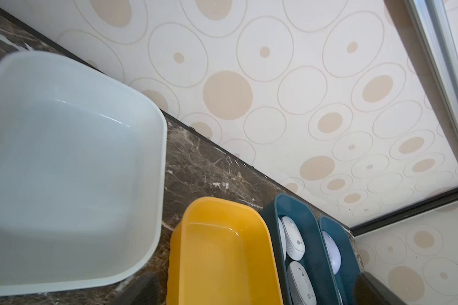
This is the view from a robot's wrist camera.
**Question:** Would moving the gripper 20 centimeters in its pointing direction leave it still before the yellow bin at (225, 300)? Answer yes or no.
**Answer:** no

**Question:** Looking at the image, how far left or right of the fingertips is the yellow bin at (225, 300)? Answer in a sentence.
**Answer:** The horizontal offset in the image from the tool tip to the yellow bin at (225, 300) is 0.045 meters left.

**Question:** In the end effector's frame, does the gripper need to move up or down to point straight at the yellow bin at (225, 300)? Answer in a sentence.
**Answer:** In the gripper's own frame, pointing straight at the yellow bin at (225, 300) requires the gripper to move down.

